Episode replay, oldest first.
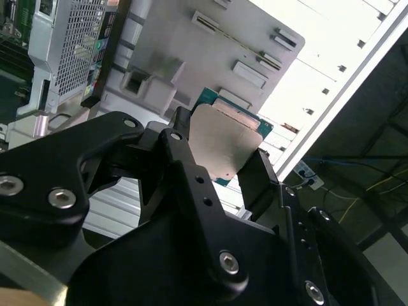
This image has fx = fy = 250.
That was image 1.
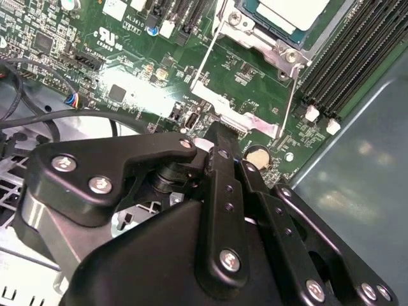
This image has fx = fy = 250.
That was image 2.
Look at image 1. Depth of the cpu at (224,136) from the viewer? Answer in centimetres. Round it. around 15 cm
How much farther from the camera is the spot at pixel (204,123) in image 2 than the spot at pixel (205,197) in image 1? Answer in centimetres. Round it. 12 cm
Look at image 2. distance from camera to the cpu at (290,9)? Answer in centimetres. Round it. around 16 cm
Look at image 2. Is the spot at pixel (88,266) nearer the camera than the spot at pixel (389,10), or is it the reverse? the spot at pixel (88,266)
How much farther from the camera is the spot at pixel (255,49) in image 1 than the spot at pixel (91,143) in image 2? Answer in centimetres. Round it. 29 cm
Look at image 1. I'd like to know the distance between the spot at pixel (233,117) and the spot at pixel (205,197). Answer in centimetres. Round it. around 7 cm
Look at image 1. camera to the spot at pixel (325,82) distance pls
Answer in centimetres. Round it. around 40 cm
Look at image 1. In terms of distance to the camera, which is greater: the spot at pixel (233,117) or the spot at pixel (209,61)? the spot at pixel (209,61)
